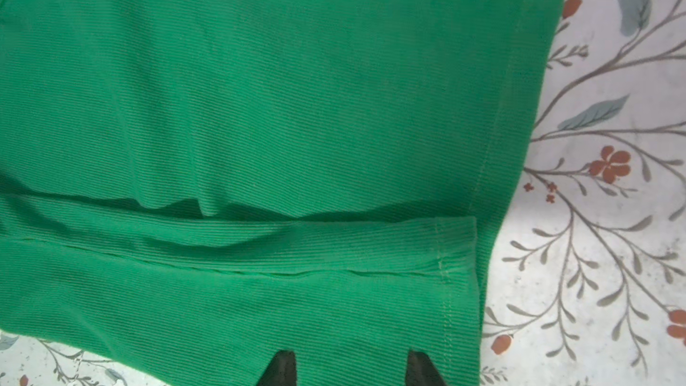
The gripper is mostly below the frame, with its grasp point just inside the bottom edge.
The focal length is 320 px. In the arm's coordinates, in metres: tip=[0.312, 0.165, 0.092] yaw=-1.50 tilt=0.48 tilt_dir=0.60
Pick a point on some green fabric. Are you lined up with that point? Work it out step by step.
Green fabric: pixel (217, 127)
Where the gripper would land: (383, 287)
Error right in the picture ≈ -0.091 m
Error up in the picture ≈ 0.078 m
Picture right, in the arm's axes = (cos(yaw), sin(yaw)) = (cos(-1.50), sin(-1.50)) = (0.071, -0.997)
Picture up, in the arm's axes = (-sin(yaw), cos(yaw)) = (0.997, 0.071)
Move = error right * picture right + error up * picture up = -0.091 * (0.071, -0.997) + 0.078 * (0.997, 0.071) = (0.071, 0.096) m
Target = tip + move = (0.312, 0.165) + (0.071, 0.096) = (0.383, 0.261) m
Distance to move = sqrt(0.071^2 + 0.096^2) = 0.119 m
Lined up (within 0.02 m)? 0.119 >= 0.02, so no
